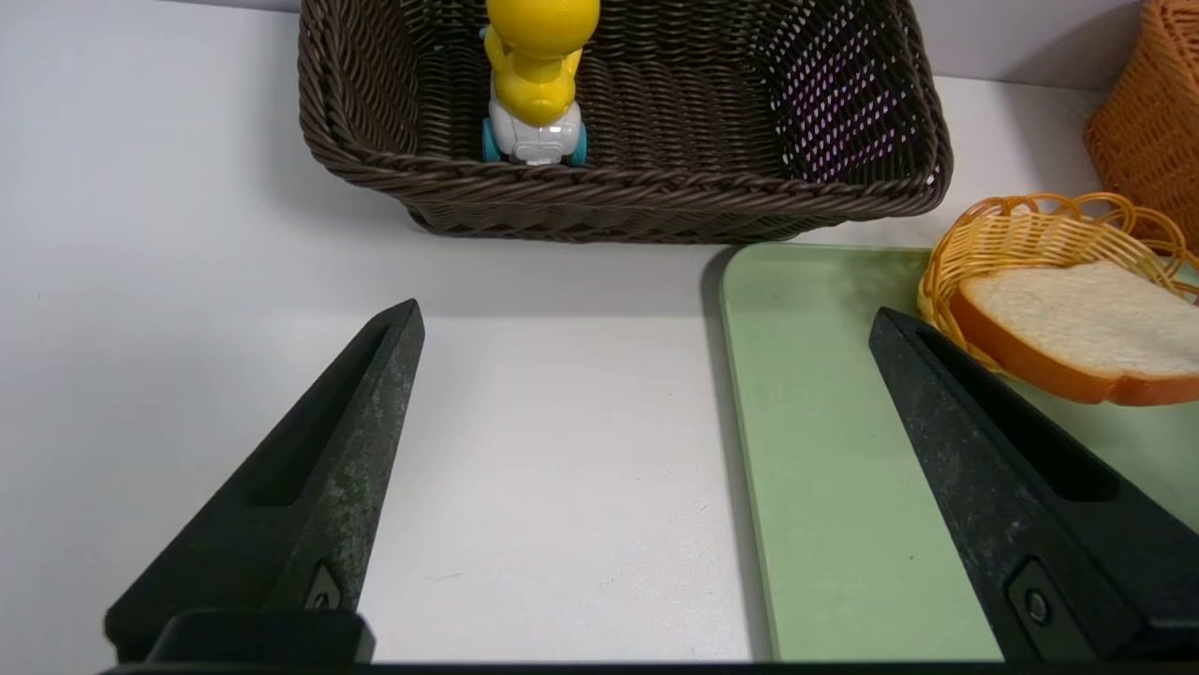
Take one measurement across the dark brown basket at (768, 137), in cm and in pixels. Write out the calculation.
Actual size ≈ 29.6 cm
Edge pixels: (301, 121), (943, 121)
Apparent size = 943 − 301 = 642 px
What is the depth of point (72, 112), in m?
0.332
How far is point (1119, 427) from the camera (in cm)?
36.9
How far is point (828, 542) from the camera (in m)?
0.309
